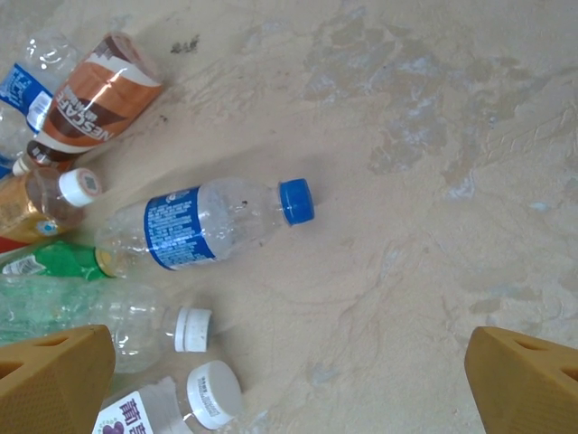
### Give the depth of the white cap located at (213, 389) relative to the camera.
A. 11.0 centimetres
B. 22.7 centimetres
B. 22.7 centimetres

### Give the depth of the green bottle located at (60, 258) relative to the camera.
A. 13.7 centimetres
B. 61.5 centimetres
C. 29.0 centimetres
C. 29.0 centimetres

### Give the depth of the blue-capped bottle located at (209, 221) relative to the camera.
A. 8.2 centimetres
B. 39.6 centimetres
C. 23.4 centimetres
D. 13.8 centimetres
C. 23.4 centimetres

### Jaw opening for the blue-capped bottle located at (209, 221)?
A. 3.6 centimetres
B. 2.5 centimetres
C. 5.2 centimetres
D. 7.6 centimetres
C. 5.2 centimetres

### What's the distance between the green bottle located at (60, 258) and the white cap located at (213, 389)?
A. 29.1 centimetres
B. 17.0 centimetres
B. 17.0 centimetres

